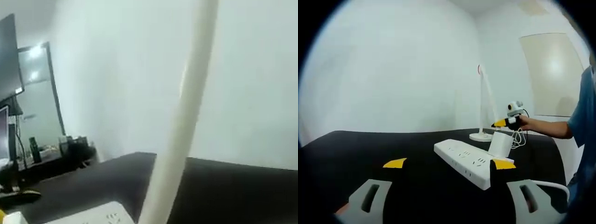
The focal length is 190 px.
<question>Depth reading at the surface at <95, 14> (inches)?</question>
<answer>41.6</answer>
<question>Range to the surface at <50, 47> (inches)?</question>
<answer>99.9</answer>
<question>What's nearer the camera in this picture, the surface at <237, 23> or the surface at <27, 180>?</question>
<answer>surface at <237, 23></answer>
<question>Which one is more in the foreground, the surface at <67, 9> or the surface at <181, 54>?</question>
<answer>surface at <181, 54></answer>
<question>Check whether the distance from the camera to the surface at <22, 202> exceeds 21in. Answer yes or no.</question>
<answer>no</answer>
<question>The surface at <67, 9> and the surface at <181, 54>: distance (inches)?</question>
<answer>58.1</answer>
